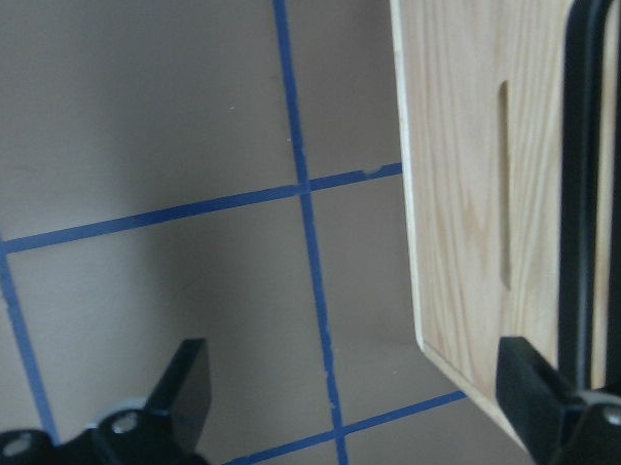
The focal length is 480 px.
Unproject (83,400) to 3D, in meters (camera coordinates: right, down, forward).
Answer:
(-0.191, 0.142, 0.406)

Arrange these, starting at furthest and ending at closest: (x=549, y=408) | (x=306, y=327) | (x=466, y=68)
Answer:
1. (x=306, y=327)
2. (x=466, y=68)
3. (x=549, y=408)

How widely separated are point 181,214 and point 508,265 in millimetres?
251

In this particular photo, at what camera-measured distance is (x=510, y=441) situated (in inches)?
20.37

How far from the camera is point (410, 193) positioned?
0.42 m

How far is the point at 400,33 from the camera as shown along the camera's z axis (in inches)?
15.50

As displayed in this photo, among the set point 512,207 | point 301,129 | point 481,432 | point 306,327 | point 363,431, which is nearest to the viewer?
point 512,207

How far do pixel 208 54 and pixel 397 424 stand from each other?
38.6 cm

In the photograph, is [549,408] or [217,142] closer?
[549,408]

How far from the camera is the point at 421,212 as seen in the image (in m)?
0.41

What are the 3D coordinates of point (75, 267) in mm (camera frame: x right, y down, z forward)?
(-187, 28, 385)

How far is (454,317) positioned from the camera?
0.38 metres

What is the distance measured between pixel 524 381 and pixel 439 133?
26.3cm

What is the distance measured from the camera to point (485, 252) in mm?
323

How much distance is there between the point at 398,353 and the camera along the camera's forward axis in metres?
0.47

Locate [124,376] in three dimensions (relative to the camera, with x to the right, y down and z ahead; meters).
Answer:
(-0.158, 0.122, 0.410)

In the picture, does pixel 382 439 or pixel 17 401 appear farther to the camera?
pixel 382 439

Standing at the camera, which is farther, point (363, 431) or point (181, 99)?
point (363, 431)

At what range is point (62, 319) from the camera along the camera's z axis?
1.281 feet

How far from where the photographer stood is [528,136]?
0.26m

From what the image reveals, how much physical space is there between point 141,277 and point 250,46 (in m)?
0.21

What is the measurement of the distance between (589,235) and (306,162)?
26.5 cm

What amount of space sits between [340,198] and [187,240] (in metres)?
0.14
